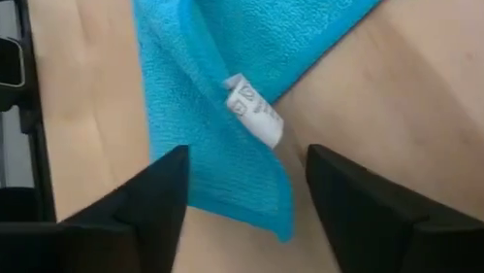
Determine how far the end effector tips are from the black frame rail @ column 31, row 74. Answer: 19.3 cm
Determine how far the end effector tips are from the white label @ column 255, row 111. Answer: 1.5 cm
